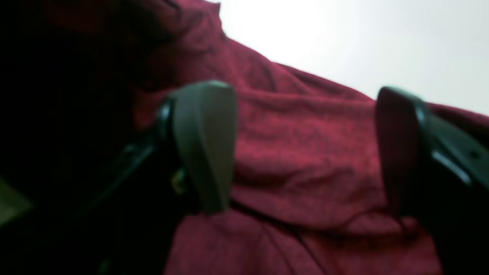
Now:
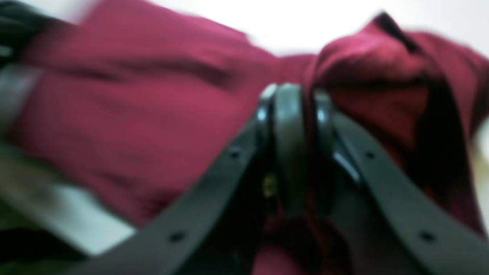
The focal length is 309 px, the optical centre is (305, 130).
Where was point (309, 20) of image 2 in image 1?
[288, 10]
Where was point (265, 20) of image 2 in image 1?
[239, 0]
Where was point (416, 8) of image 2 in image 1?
[404, 18]
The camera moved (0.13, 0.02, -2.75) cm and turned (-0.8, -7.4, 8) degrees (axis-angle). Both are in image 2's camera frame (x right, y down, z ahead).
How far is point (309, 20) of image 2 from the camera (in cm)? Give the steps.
Same point in image 1: (288, 10)
Lens distortion: small
Without the rotation = (288, 10) rotated by (0.8, 7.4, -8) degrees = (311, 6)
Disparity in y = 6 − 20 = -14 px
Pixels from centre = 6 − 130 = -124 px
Depth = (focal length × move down − pixels from centre × move ahead) ÷ disparity = (309 × 0.02 − (-124) × (-2.75)) ÷ (-14) = (6.18 − 341) ÷ (-14) = -334.82 ÷ (-14) = 23.9 cm
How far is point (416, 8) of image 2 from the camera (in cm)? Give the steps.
Same point in image 1: (404, 18)
Lens distortion: small
Without the rotation = (404, 18) rotated by (0.8, 7.4, -8) degrees = (433, -9)
Disparity in x = 433 − 416 = 17 px
Pixels from centre = 433 − 305 = 128 px
Depth = (focal length × move right − pixels from centre × move ahead) ÷ disparity = (309 × 0.13 − 128 × (-2.75)) ÷ 17 = (40.17 − (-352)) ÷ 17 = 392.17 ÷ 17 = 23.1 cm
